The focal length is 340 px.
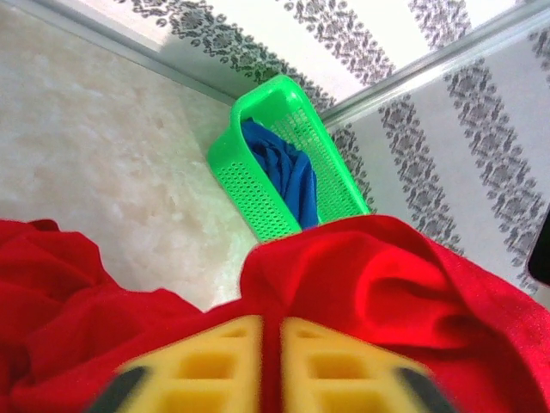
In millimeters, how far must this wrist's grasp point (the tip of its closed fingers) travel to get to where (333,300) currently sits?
20

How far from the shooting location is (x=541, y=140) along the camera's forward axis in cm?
54.5

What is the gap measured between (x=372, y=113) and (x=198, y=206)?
0.464 meters

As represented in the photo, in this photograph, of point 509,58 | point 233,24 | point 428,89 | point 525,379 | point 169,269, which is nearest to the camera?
point 525,379

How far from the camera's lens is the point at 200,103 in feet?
1.746

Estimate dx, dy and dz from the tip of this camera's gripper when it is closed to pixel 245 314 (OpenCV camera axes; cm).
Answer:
(-0.7, -0.5, 0.0)

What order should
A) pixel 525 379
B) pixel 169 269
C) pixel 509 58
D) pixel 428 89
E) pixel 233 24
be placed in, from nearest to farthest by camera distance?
1. pixel 525 379
2. pixel 169 269
3. pixel 233 24
4. pixel 509 58
5. pixel 428 89

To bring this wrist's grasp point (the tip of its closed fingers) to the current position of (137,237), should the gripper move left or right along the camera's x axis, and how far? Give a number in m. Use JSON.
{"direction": "left", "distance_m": 0.148}

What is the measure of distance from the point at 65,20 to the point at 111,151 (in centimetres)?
16.6

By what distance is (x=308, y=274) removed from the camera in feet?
0.314

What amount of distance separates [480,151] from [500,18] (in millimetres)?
223

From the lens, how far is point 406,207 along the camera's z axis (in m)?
0.672

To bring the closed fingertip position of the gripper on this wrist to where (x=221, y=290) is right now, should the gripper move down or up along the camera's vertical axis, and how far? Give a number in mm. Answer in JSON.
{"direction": "down", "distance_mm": 73}

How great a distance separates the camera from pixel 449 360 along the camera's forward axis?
0.092 meters

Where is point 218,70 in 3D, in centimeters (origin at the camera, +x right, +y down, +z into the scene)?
(-8.6, -23.4, 57.0)

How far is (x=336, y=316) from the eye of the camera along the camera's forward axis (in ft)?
0.285

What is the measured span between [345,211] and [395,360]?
637 millimetres

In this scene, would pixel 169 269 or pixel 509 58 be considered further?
pixel 509 58

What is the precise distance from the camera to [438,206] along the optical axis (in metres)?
0.635

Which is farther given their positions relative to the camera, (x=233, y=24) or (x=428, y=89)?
(x=428, y=89)

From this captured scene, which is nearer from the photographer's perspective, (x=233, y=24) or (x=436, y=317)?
(x=436, y=317)

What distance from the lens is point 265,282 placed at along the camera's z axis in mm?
98

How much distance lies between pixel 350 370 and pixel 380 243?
36 millimetres

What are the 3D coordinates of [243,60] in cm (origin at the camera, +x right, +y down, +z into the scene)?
(-4.3, -24.6, 55.9)

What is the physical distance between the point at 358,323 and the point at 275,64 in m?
0.573

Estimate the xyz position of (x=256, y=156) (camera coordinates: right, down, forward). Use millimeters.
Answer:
(-20, -81, 520)

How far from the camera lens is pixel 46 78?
0.349 metres
